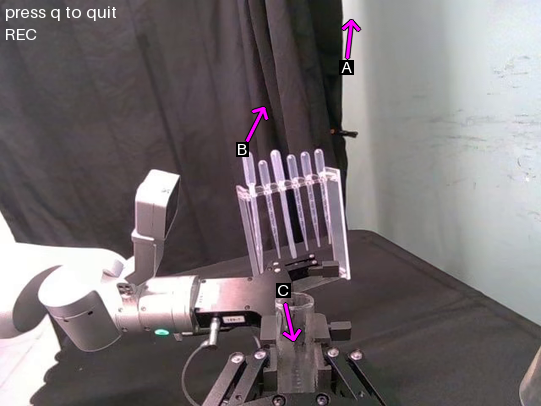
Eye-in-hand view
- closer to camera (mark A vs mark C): mark C
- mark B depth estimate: 98.5 cm
